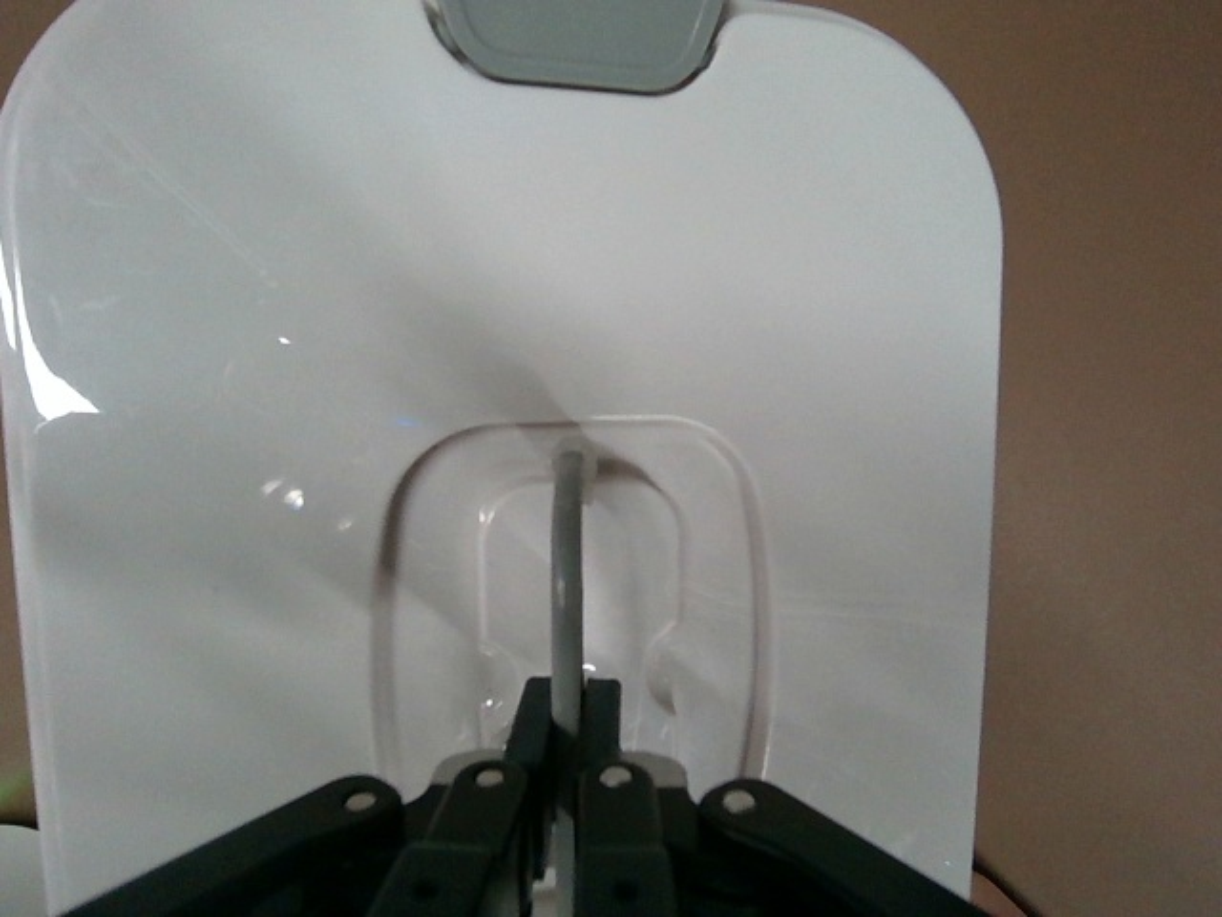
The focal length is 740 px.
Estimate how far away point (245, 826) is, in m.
0.105
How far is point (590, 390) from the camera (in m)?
0.175
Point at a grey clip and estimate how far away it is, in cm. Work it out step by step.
Position in the image: (625, 46)
Endpoints: (457, 46), (709, 46)
Size in pixels = 709 − 457 = 252 px
Physical size ≈ 5.6 cm
Depth = focal length × physical size / size in pixels = 740 × 5.6 / 252 = 16.4 cm
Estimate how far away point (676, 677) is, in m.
0.185
